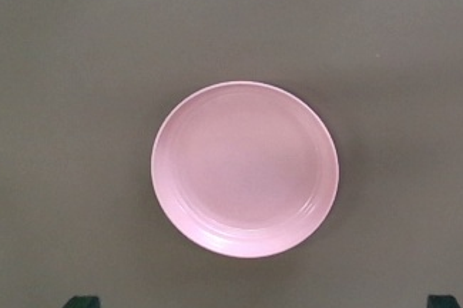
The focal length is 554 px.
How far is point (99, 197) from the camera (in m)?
0.62
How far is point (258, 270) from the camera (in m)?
0.64
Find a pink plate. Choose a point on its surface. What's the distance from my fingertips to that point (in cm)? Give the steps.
Where the fingertips would meet: at (266, 307), depth ≈ 16.4 cm
Pink plate: at (246, 167), depth ≈ 60.5 cm
Forward = object depth - fingertip depth = 60.5 - 16.4 = 44.1 cm
Right of the fingertips ≈ -4.8 cm
Down from the fingertips ≈ 1.3 cm
Total distance = sqrt(forward^2 + right^2 + down^2) = sqrt(44.1^2 + (-4.8)^2 + 1.3^2) = 44.4 cm
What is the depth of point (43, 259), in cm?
64.1
